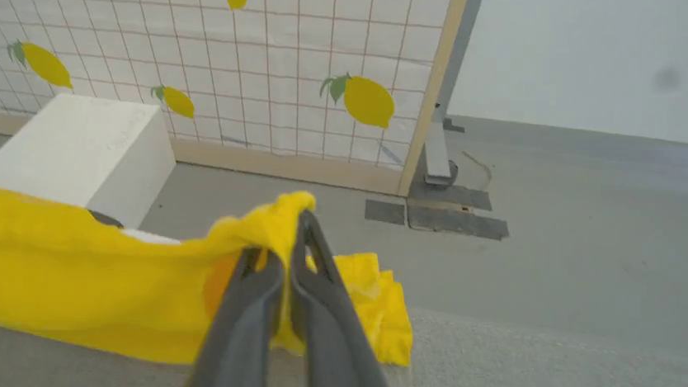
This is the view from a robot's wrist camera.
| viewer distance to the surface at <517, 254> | 746 mm |
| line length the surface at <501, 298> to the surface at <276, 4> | 555 mm |
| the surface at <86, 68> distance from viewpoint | 660 mm |
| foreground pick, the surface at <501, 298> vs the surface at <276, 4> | the surface at <276, 4> |
